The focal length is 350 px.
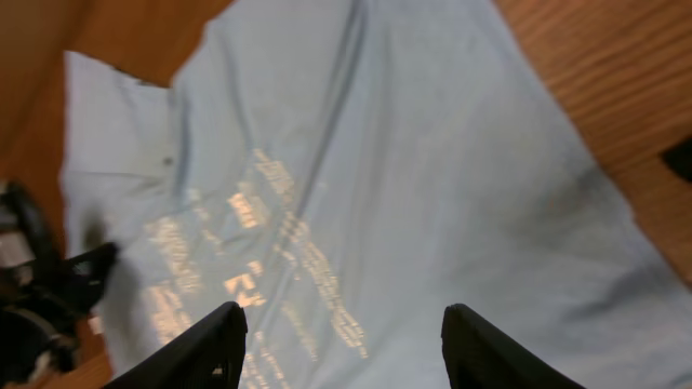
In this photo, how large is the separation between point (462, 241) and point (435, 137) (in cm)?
9.0

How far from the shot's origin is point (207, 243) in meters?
0.423

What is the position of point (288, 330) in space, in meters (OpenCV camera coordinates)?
(-0.062, 0.155, 0.394)

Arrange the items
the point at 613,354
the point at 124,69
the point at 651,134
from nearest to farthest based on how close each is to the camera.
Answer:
the point at 651,134, the point at 613,354, the point at 124,69

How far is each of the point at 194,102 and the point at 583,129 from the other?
1.215 ft

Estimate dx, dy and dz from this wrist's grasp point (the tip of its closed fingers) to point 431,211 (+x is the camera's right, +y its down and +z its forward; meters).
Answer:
(0.077, -0.019, 0.207)

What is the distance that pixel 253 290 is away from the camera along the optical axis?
1.330ft

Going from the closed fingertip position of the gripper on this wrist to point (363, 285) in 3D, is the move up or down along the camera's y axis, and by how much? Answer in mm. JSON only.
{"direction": "down", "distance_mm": 56}

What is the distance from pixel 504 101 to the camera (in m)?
0.262

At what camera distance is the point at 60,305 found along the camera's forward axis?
418mm

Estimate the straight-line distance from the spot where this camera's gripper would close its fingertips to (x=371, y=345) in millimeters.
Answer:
285

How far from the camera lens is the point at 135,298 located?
1.659 feet

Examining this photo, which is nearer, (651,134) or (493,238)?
(651,134)

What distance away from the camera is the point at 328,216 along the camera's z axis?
1.133 feet

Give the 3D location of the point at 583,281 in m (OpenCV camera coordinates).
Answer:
(0.182, 0.067, 0.263)

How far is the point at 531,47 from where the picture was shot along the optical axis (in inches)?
9.79

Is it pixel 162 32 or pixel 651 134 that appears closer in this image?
pixel 651 134

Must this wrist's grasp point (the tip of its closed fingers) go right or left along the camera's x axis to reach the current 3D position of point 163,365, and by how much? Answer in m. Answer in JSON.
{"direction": "left", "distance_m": 0.031}

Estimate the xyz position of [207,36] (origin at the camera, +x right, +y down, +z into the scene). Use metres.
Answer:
(-0.143, -0.165, 0.366)

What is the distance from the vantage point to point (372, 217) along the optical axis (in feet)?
1.069

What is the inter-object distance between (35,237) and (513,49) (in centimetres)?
72.0

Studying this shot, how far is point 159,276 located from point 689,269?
542 millimetres

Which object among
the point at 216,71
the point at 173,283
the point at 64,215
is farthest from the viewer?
the point at 64,215

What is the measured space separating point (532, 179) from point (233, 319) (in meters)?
0.250

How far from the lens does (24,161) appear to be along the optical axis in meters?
0.564

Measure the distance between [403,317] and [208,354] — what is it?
0.287m

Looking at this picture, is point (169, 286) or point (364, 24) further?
point (169, 286)
